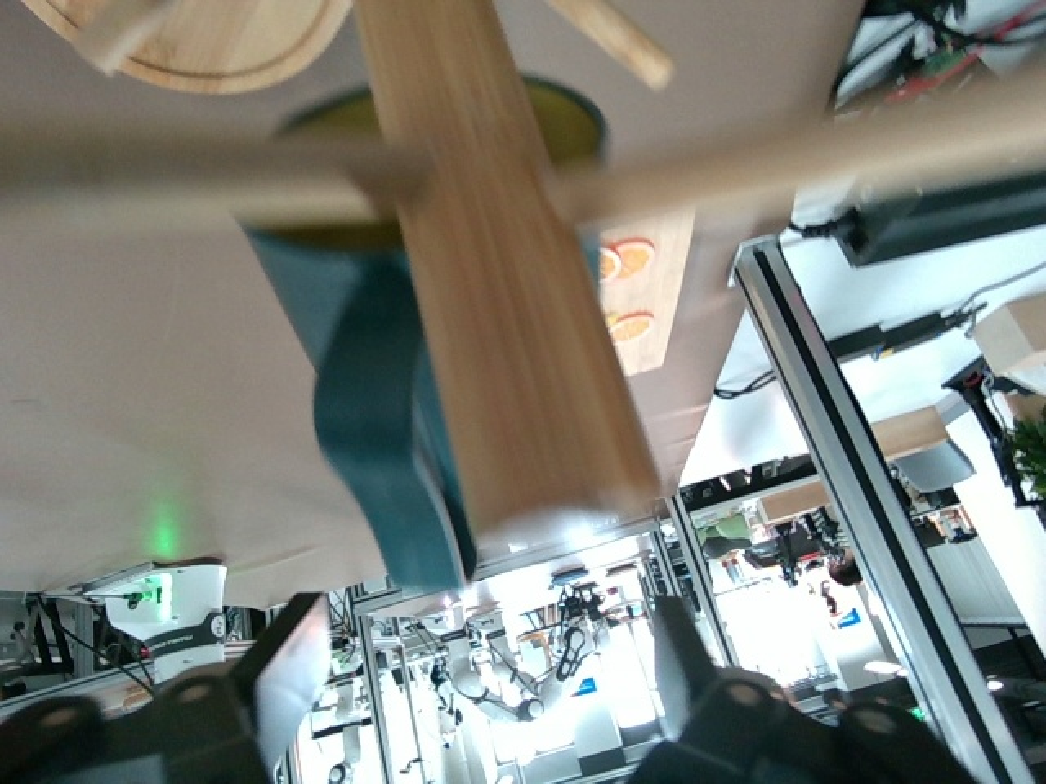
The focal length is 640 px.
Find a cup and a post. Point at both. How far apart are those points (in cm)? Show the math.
Cup: at (368, 410), depth: about 11.1 cm
Post: at (509, 294), depth: about 7.9 cm
Offset across the image: about 3.0 cm
Depth offset = 11.1 - 7.9 = 3.2 cm
Distance = sqrt(offset across the image^2 + depth offset^2) = sqrt(3.0^2 + 3.2^2) = 4.4 cm
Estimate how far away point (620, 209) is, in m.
0.086
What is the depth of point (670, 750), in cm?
8.7
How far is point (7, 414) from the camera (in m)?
0.544
